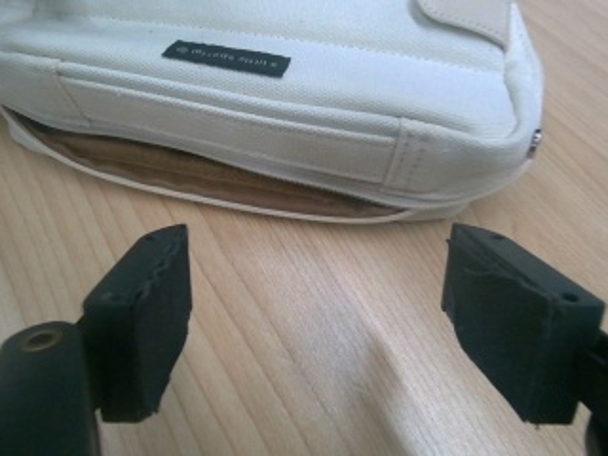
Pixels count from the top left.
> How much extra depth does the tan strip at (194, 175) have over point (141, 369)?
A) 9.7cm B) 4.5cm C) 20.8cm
A
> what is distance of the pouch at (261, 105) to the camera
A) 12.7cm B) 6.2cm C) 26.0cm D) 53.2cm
A
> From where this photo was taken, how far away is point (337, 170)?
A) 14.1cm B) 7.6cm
A
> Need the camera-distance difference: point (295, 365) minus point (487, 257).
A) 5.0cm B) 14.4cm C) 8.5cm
A
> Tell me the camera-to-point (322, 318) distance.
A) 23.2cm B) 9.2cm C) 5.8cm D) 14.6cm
D
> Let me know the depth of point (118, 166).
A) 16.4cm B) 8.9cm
A
